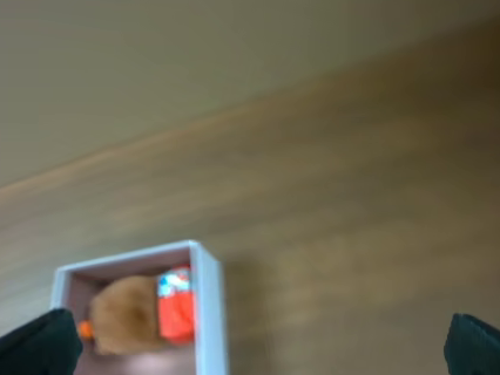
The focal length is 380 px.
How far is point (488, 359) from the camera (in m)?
0.08
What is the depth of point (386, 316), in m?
0.45
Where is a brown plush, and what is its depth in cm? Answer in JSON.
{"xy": [125, 306], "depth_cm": 45.4}
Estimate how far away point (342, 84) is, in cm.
63.5
